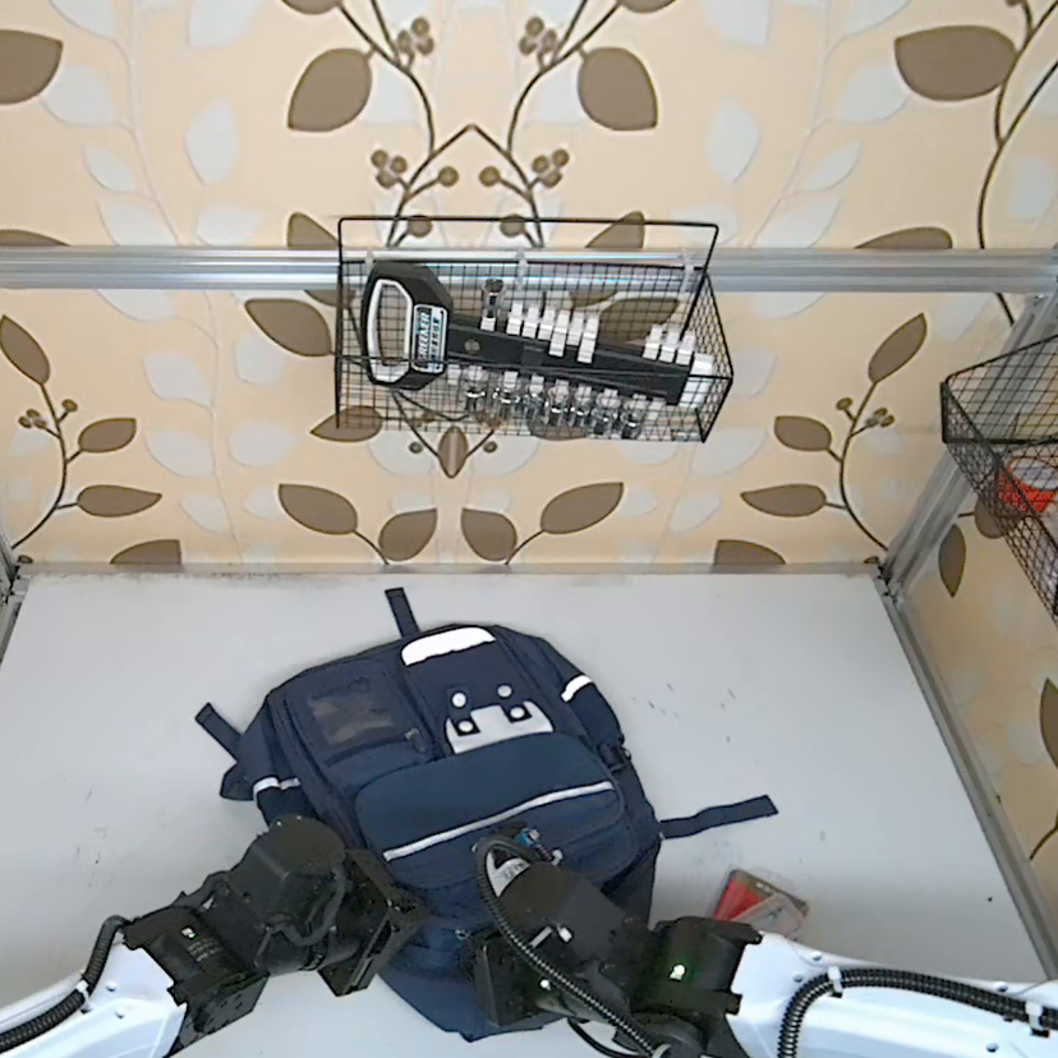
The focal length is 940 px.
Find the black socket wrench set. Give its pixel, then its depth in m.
(525, 364), 0.873 m
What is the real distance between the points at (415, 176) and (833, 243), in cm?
41.6
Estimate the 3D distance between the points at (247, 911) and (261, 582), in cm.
66.4
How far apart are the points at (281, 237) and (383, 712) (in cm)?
49.3
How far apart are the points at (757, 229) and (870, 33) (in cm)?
17.3
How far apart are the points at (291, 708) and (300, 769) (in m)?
0.076
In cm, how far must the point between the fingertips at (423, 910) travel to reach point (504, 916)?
21.8
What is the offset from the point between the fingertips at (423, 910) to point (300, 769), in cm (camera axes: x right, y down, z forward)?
-12.1, -10.5, 14.9
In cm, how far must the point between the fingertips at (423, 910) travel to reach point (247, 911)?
22.4
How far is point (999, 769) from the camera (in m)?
1.076
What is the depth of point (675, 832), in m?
0.986
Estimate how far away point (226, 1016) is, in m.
0.614
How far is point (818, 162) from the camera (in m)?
0.873
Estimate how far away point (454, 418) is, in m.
1.112
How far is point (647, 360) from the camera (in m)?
0.841
